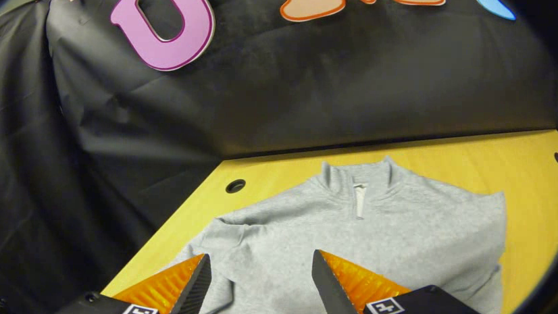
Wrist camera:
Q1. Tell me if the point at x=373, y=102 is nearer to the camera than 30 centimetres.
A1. No

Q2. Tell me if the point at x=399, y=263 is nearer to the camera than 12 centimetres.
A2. No

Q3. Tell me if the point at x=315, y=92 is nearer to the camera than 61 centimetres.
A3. Yes

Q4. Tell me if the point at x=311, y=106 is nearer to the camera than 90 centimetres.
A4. Yes

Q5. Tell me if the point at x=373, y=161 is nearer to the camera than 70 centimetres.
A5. Yes

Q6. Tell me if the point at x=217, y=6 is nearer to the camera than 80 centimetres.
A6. Yes

